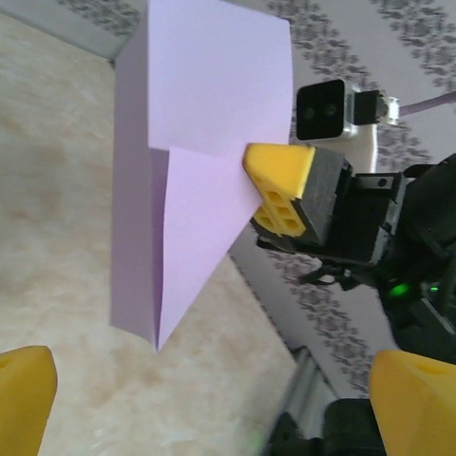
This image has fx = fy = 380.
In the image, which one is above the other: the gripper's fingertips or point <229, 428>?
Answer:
the gripper's fingertips
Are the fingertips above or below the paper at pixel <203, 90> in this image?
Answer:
below
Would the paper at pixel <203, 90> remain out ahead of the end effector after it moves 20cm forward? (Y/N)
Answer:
N
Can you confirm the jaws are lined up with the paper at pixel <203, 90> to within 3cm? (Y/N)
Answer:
N
